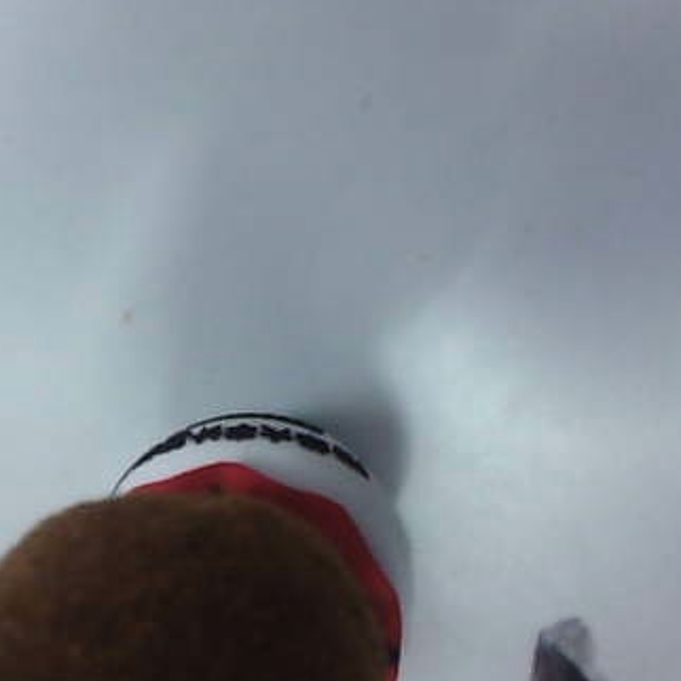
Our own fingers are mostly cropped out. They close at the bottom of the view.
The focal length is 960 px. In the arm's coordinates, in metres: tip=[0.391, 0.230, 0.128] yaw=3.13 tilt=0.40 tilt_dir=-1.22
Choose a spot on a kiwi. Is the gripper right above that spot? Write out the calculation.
Kiwi: pixel (157, 643)
Spot straight below the gripper: (192, 654)
Gap right in the picture: about -0.002 m
Gap up in the picture: about 0.003 m
Picture right, in the arm's axes = (cos(yaw), sin(yaw)) = (cos(3.13), sin(3.13)) = (-1.000, 0.012)
Picture up, in the arm's axes = (-sin(yaw), cos(yaw)) = (-0.012, -1.000)
Move = gap right * picture right + gap up * picture up = -0.002 * (-1.000, 0.012) + 0.003 * (-0.012, -1.000) = (0.002, -0.003) m
New position = tip + move = (0.391, 0.230) + (0.002, -0.003) = (0.393, 0.227) m
Distance to move = sqrt(0.002^2 + (-0.003)^2) = 0.004 m
Lined up (within 0.02 m)? 0.004 < 0.02, so yes
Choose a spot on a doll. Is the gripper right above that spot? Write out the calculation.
Doll: pixel (371, 504)
Spot straight below the gripper: (192, 654)
Gap right in the picture: about 0.012 m
Gap up in the picture: about -0.016 m, ignoring height (the point only appears above the landing spot because of the viewpoint)
Picture right, in the arm's axes = (cos(yaw), sin(yaw)) = (cos(3.13), sin(3.13)) = (-1.000, 0.012)
Picture up, in the arm's axes = (-sin(yaw), cos(yaw)) = (-0.012, -1.000)
Move = gap right * picture right + gap up * picture up = 0.012 * (-1.000, 0.012) + (-0.016) * (-0.012, -1.000) = (-0.012, 0.016) m
New position = tip + move = (0.391, 0.230) + (-0.012, 0.016) = (0.379, 0.246) m
Distance to move = sqrt((-0.012)^2 + 0.016^2) = 0.02000 m
Lined up (within 0.02 m)? 0.02000 >= 0.02, so no
